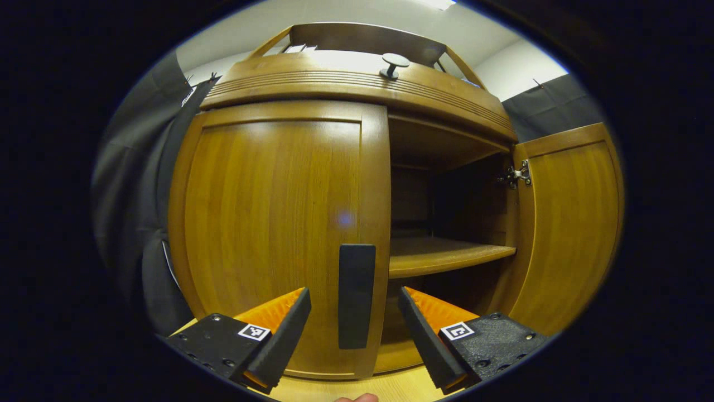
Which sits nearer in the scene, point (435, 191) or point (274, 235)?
point (274, 235)

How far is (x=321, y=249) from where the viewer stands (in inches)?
6.56

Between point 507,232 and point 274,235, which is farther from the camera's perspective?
point 507,232

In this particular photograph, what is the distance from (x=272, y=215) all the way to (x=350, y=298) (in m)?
0.12

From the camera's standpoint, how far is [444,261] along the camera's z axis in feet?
0.69

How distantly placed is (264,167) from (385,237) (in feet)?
0.48

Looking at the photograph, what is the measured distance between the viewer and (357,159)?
17.9cm

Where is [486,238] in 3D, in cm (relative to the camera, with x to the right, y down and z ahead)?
(28.6, 8.6, 30.8)

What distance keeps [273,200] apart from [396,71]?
267 millimetres

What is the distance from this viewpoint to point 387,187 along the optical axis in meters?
0.17

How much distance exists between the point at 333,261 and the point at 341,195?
2.93 inches

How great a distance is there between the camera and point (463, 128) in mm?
219

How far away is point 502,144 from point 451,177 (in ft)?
0.76

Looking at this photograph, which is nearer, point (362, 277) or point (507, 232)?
point (362, 277)

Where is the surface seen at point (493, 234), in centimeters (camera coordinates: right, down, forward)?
(28.8, 7.1, 28.5)

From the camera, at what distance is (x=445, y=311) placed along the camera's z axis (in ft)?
0.29

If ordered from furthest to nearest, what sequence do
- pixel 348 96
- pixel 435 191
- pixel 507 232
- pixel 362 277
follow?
pixel 435 191, pixel 507 232, pixel 348 96, pixel 362 277

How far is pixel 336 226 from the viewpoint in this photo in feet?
0.56

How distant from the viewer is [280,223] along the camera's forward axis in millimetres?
162

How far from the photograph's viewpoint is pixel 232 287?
14.6cm

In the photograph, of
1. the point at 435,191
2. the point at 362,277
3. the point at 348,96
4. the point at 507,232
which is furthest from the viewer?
the point at 435,191

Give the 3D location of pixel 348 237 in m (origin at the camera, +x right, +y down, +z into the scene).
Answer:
(-0.006, 0.037, 0.171)

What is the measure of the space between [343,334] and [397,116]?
299mm
